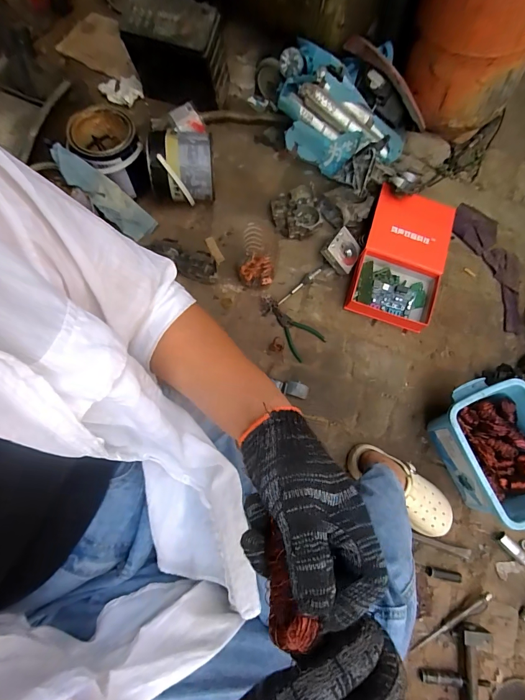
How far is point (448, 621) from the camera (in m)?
0.73
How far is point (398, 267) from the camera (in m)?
0.87
